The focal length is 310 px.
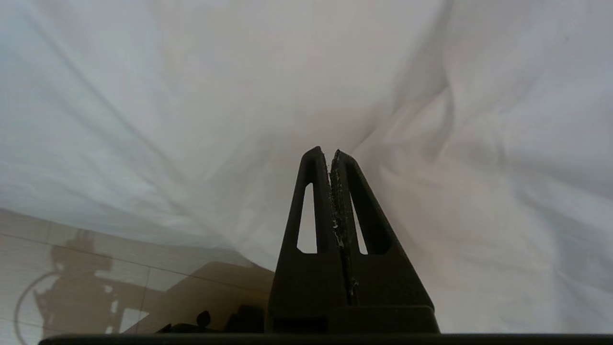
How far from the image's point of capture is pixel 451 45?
0.466ft

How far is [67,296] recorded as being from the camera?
2.563 ft

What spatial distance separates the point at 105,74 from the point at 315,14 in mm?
111

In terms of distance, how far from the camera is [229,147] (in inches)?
6.46

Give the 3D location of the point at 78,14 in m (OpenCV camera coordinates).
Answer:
(-0.115, -0.079, 0.154)

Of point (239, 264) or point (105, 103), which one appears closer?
point (105, 103)

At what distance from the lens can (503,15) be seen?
131 mm

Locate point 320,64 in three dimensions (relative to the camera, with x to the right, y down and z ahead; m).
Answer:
(0.006, -0.054, 0.154)

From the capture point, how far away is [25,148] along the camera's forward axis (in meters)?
0.189

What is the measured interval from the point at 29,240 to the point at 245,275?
1.799 feet

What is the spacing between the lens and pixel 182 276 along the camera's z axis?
0.742 m

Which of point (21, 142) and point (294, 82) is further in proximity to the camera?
point (21, 142)

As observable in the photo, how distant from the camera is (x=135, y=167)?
18.5 centimetres

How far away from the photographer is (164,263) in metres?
0.736

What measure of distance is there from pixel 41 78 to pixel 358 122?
0.552ft

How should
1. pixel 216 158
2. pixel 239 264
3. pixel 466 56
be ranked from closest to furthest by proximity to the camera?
pixel 466 56 → pixel 216 158 → pixel 239 264

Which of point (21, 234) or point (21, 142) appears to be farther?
point (21, 234)

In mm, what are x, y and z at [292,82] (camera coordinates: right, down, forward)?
(-8, -46, 156)

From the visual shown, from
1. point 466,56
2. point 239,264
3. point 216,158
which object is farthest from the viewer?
point 239,264

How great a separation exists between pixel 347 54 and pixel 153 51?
97 mm

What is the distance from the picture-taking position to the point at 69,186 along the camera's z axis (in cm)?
20.3

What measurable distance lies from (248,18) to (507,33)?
0.390 feet

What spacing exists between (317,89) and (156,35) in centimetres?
8.5
